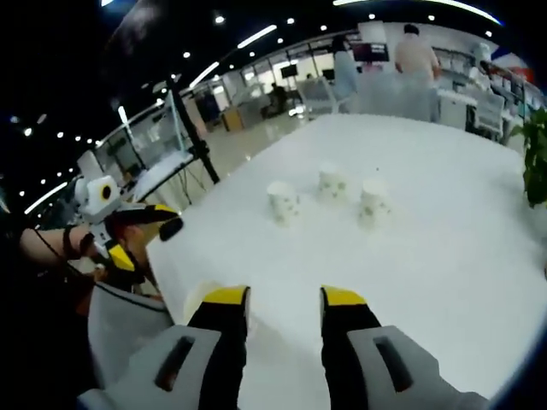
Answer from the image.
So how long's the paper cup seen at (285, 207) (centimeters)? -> 9.2
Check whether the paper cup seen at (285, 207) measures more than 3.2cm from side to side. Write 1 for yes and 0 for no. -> 1
